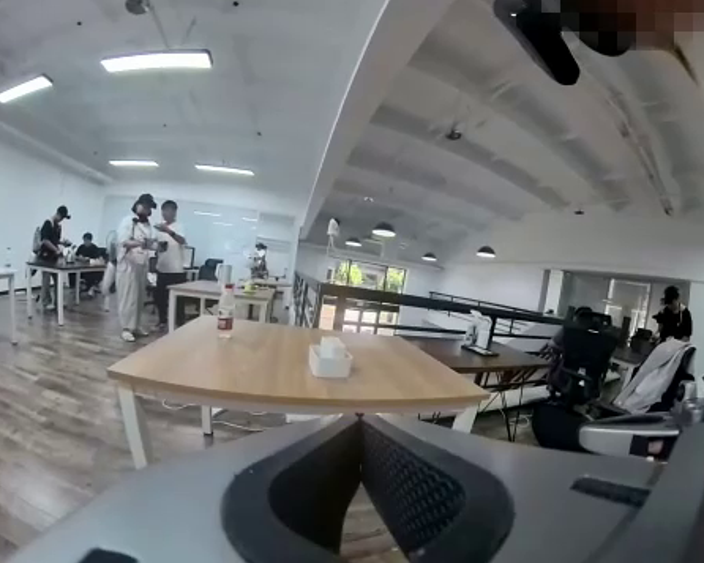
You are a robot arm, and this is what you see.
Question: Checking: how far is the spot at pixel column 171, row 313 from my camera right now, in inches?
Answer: Its depth is about 75.3 in.

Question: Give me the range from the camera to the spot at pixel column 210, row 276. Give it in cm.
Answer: 347.6 cm from the camera.

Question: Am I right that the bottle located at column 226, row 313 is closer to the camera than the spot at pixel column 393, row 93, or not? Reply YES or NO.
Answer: YES.

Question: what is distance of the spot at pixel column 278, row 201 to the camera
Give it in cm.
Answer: Close to 539.9 cm.

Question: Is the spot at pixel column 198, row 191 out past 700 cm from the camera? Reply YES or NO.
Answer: NO.

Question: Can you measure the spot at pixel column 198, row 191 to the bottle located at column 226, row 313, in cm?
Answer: Best guess: 551.6 cm.

